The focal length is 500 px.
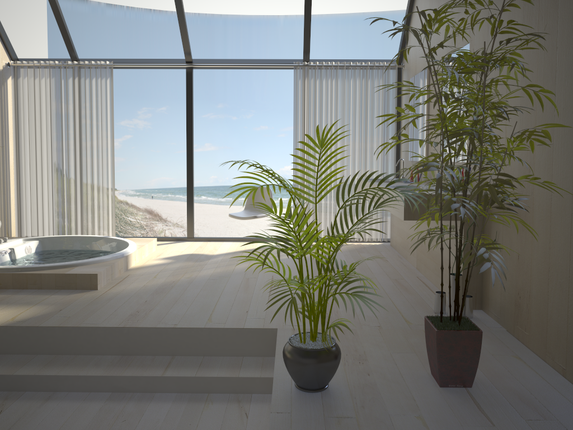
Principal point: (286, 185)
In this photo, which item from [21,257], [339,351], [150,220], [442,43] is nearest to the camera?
[442,43]

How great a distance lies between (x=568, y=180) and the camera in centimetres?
228

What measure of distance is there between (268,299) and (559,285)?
6.15ft

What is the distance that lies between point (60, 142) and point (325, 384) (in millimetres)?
4821

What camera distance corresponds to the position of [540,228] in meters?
2.53

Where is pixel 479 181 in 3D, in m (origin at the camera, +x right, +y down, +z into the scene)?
(0.81, -0.02, 2.08)

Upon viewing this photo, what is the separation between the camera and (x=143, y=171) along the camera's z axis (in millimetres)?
15457

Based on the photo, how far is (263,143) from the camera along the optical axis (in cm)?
1611

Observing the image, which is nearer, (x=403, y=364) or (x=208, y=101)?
(x=403, y=364)

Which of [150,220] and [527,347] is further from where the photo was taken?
[150,220]

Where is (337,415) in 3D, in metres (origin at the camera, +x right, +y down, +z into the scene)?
(0.20, 0.91, 1.95)

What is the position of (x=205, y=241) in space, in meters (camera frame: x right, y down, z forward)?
(-0.97, 0.67, 5.92)

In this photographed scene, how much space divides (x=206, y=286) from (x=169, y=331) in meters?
0.93

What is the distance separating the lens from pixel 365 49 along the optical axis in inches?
613

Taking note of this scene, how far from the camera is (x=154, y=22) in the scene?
1532 centimetres

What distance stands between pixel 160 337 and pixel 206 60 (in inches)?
147

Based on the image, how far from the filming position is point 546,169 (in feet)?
8.15

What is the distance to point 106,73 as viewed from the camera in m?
5.70

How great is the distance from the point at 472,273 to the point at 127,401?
225cm

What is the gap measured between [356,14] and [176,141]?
6.95 m

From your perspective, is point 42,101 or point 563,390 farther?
point 42,101

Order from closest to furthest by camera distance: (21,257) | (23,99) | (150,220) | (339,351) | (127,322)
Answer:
(339,351) → (127,322) → (21,257) → (23,99) → (150,220)

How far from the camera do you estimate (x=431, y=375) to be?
2.32 metres
